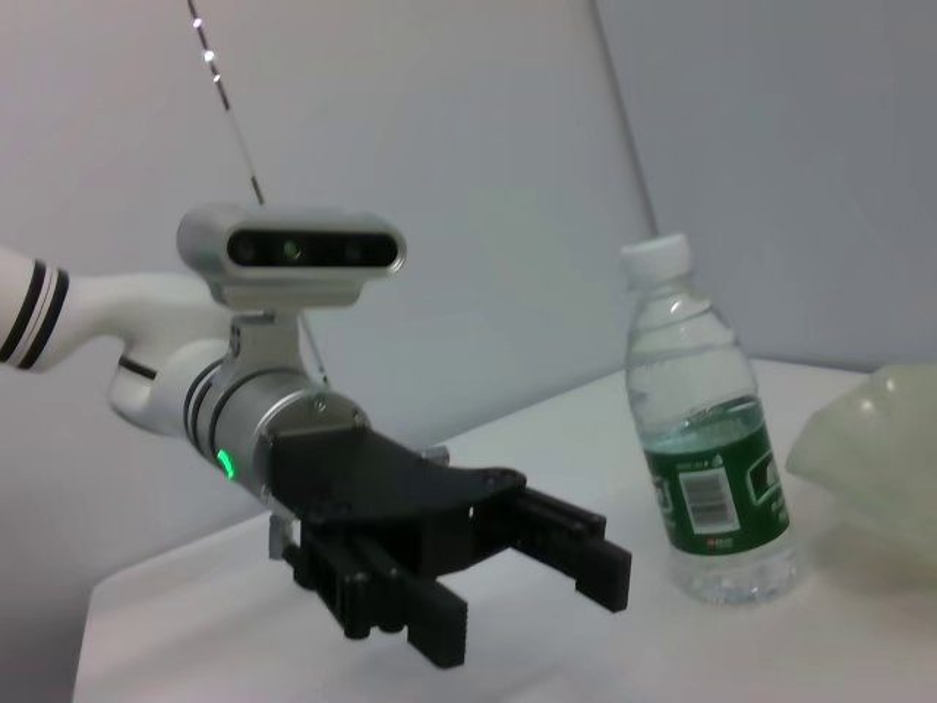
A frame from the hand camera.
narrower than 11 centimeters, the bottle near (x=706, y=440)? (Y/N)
Y

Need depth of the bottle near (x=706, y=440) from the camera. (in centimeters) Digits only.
40.5

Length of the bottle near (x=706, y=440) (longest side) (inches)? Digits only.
6.8

